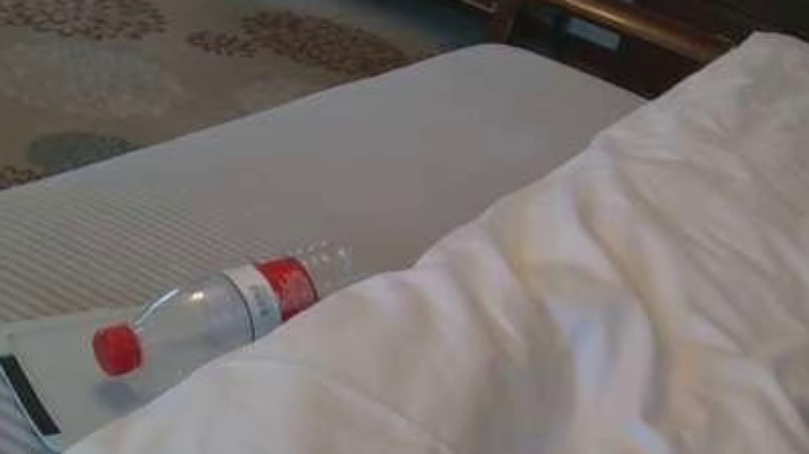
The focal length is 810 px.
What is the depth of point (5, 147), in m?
1.542
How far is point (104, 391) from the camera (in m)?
0.515
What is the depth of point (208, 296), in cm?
55.3
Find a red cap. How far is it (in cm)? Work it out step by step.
Position in the image: (117, 345)
Edge pixels: (109, 326), (125, 372)
Size in the image = sqrt((125 - 109)^2 + (372 - 326)^2) = 49 px
Physical size: about 3.1 cm
Depth = focal length * physical size / size in the image = 810 * 3.1 / 49 = 51.2 cm
